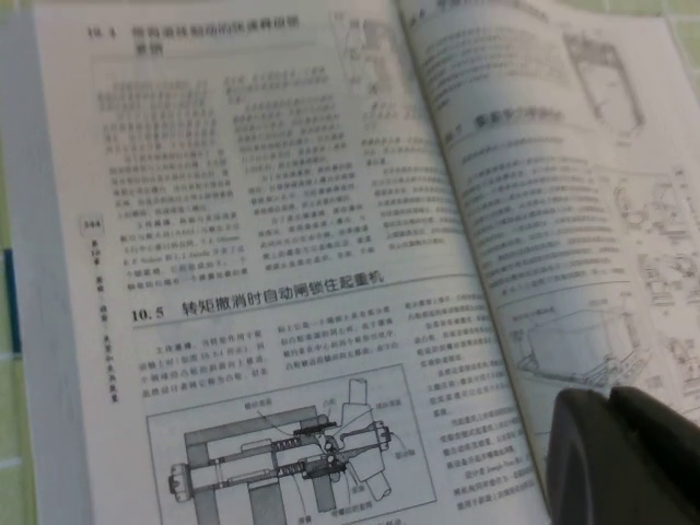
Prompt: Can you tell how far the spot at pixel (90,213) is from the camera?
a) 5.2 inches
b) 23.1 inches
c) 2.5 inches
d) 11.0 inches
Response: d

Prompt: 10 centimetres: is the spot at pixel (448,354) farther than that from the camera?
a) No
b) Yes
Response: b

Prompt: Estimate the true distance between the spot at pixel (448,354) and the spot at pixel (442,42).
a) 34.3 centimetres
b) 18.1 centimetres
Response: b

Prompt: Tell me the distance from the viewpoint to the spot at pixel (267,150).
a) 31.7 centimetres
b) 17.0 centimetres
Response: a

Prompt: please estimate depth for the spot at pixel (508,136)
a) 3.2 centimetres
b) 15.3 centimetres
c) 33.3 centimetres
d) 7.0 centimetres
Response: c

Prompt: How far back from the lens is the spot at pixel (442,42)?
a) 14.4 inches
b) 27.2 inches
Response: a

